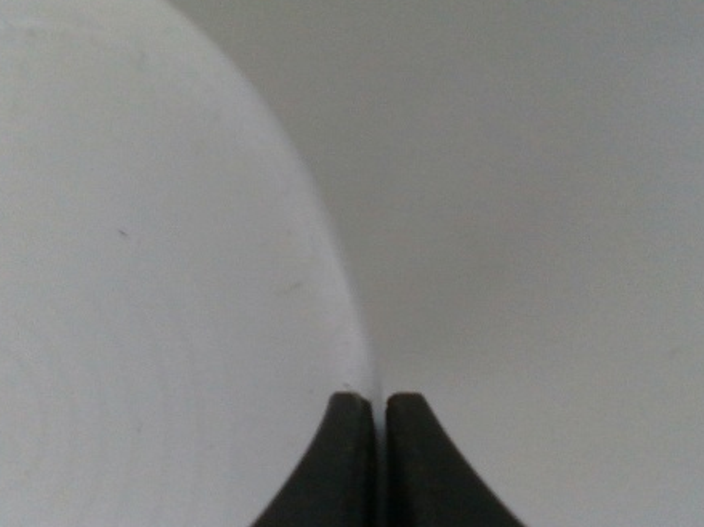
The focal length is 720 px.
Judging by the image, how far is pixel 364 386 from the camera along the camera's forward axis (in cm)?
23.2

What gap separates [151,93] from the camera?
14.6cm

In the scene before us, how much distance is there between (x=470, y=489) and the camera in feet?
0.29

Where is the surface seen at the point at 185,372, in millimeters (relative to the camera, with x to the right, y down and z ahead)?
(-33, 22, 143)

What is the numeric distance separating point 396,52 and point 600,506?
0.512 feet

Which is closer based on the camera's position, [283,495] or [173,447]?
[283,495]

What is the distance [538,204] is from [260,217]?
0.386ft

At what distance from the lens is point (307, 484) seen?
0.287 ft

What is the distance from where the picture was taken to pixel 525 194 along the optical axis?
0.23 m

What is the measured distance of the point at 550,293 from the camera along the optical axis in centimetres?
22.8

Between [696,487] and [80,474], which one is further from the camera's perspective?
[696,487]

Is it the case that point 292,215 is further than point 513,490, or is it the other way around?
point 513,490

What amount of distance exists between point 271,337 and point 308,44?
135mm

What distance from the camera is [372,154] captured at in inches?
9.38

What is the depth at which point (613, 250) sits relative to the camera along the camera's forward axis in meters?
0.23

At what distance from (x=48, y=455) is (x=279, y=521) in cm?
8.9

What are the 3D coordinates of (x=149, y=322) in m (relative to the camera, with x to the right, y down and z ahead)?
(-0.040, 0.012, 0.143)

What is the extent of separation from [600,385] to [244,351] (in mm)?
128

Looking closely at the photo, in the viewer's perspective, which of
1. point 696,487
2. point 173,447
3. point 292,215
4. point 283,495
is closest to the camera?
point 283,495

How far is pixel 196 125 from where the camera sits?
145mm

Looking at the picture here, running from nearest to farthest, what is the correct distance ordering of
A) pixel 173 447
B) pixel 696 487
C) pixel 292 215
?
pixel 173 447 → pixel 292 215 → pixel 696 487

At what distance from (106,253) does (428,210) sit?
0.388 ft

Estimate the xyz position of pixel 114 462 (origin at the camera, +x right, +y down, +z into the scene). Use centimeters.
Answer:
(-4.8, 4.0, 14.7)
